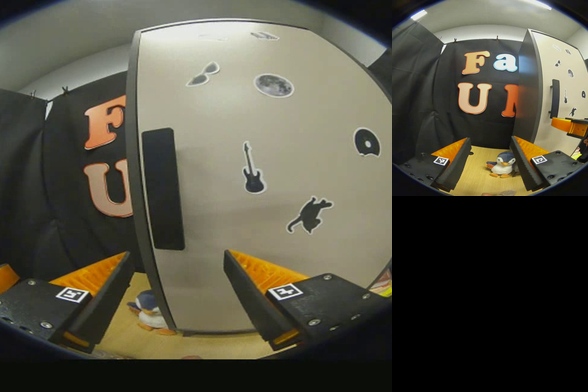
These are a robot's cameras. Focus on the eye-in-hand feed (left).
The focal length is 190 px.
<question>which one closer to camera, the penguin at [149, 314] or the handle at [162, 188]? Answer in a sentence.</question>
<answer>Of the penguin at [149, 314] and the handle at [162, 188], the lower depth value goes to the handle.</answer>
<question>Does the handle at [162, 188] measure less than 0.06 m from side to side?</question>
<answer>Yes.</answer>
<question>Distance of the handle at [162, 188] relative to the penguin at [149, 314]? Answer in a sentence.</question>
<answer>The penguin at [149, 314] and the handle at [162, 188] are 0.420 m apart.</answer>
